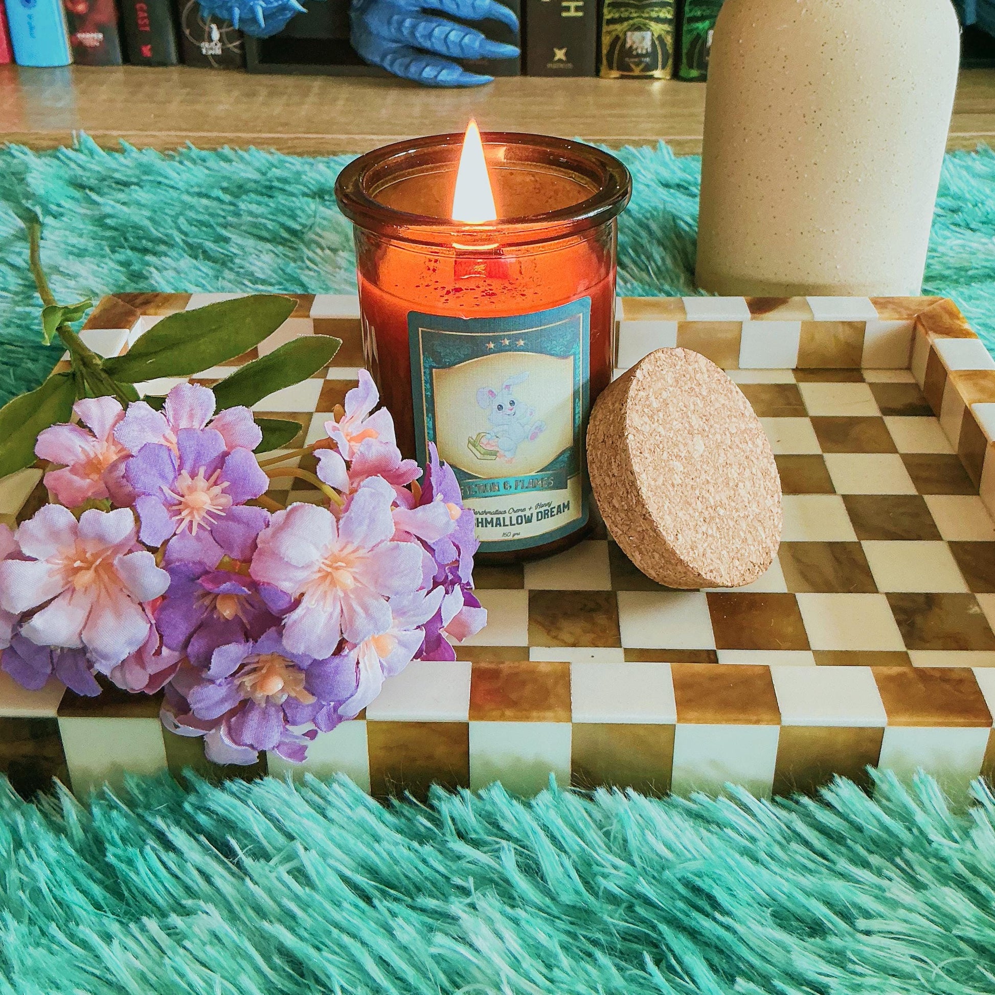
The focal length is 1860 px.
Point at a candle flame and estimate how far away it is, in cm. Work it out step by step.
Position in the image: (473, 182)
Edges: (471, 117), (475, 224)
Size in pixels = sqrt((475 - 471)^2 + (224 - 117)^2) = 107 px
True size: about 2.7 cm
Depth = focal length * true size / size in pixels = 1860 * 2.7 / 107 = 46.9 cm
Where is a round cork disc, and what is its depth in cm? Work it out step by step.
Position in the image: (684, 473)
Edges: (641, 361), (730, 586)
Size in pixels = sqrt((730 - 641)^2 + (586 - 361)^2) = 242 px
True size: about 6.1 cm
Depth = focal length * true size / size in pixels = 1860 * 6.1 / 242 = 46.9 cm
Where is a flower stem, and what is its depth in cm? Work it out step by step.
Position in the image: (67, 334)
Edges: (27, 227), (125, 406)
Size in pixels = sqrt((125 - 27)^2 + (406 - 227)^2) = 204 px
True size: about 4.9 cm
Depth = focal length * true size / size in pixels = 1860 * 4.9 / 204 = 44.7 cm
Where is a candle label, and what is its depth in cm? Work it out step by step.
Position in the image: (507, 417)
Edges: (485, 317), (537, 544)
Size in pixels = sqrt((537 - 485)^2 + (544 - 317)^2) = 233 px
True size: about 5.9 cm
Depth = focal length * true size / size in pixels = 1860 * 5.9 / 233 = 47.1 cm
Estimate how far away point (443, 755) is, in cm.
43.0
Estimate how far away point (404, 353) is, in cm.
47.1
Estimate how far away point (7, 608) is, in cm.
39.4
